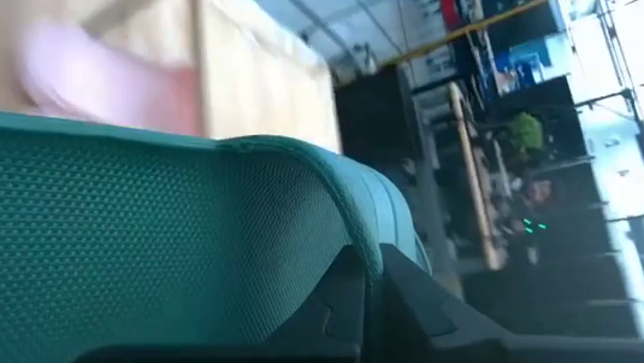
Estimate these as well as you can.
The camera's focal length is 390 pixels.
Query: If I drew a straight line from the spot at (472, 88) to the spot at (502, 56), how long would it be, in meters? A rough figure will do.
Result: 0.6 metres
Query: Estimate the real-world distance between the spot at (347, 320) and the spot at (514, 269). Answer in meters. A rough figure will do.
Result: 2.9 metres
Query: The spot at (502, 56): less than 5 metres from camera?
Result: yes
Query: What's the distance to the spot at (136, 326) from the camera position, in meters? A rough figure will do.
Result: 0.1 metres
